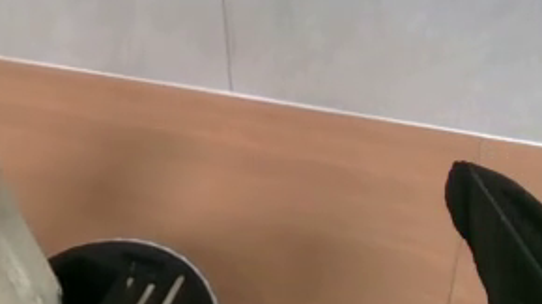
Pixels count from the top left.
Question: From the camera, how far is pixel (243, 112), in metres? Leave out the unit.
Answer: 0.843

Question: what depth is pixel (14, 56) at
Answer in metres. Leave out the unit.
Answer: 0.949

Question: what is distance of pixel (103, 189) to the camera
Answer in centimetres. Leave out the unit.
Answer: 75.2

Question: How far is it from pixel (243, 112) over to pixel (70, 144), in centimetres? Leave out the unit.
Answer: 24.4

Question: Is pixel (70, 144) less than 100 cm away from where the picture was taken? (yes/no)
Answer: yes

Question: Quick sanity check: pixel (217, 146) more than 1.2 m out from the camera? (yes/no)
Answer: no

